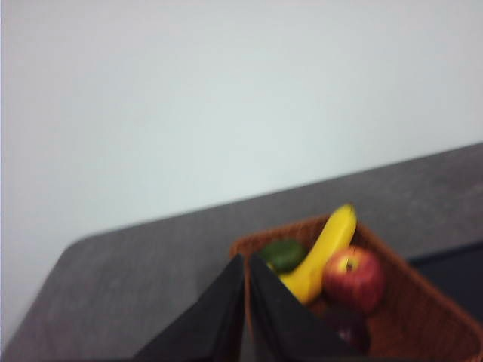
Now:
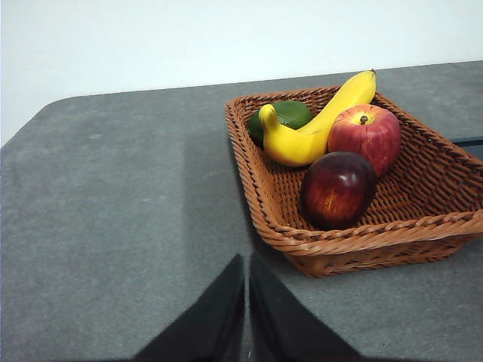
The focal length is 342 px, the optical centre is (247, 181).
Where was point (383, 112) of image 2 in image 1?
[364, 257]
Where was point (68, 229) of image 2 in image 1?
out of view
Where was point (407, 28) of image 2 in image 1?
[376, 136]
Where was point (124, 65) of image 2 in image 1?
[135, 202]
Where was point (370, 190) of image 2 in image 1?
[365, 341]
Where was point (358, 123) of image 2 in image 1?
[345, 271]
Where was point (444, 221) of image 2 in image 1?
out of view
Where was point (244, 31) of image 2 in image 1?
[236, 160]
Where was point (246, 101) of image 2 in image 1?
[247, 243]
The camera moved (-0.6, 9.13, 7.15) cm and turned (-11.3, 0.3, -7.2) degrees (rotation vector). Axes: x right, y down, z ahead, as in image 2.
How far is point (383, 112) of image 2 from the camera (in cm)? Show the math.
Same point in image 1: (364, 257)
Lens distortion: small
Without the rotation = (364, 257) rotated by (11.3, -0.3, 7.2) degrees = (353, 202)
Parallax in y = 202 - 112 = 90 px
Pixels from centre = 202 - 181 = 21 px
Depth = (focal length · move down - pixels from centre · move ahead) / parallax = (342 · 9.13 - 21 · 7.15) / 90 = (3122.46 - 150.15) / 90 = 2972.31 / 90 = 33.0 cm
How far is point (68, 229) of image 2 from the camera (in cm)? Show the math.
Same point in image 1: out of view, so can't triangulate
Estimated depth ≈ 32.8 cm
